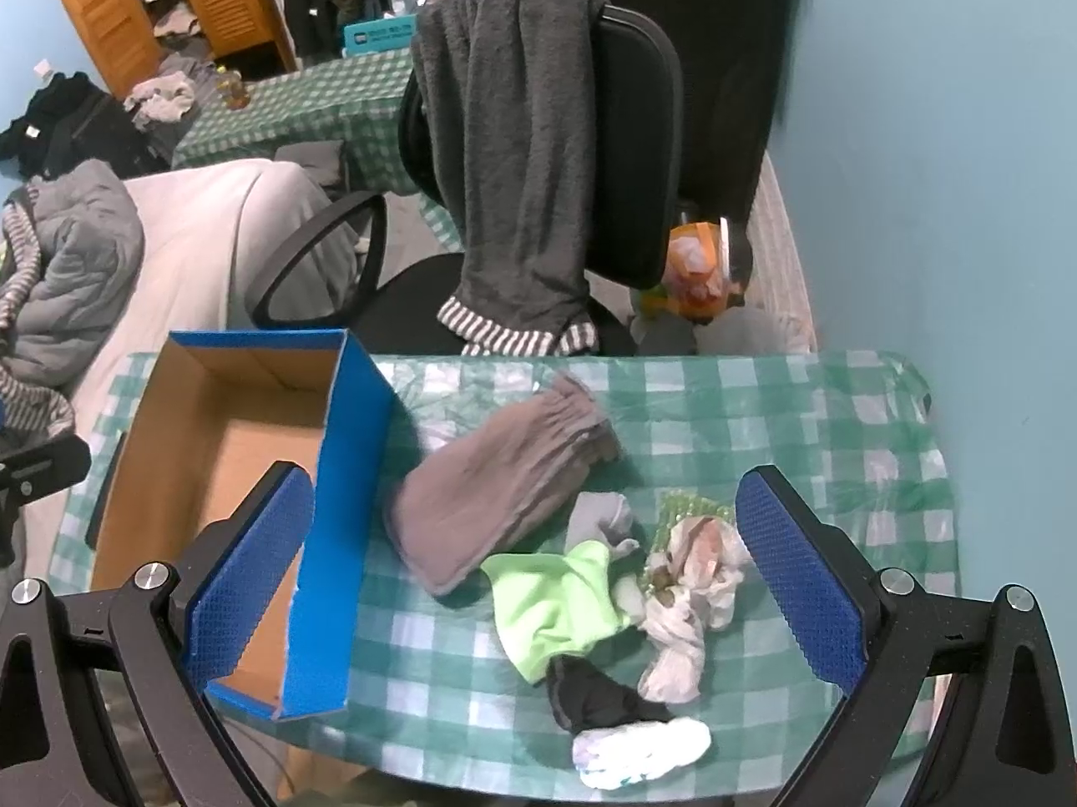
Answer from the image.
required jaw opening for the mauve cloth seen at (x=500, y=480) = 0.09m
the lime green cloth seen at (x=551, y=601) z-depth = 0.36m
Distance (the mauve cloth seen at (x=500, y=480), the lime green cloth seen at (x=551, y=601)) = 0.10m
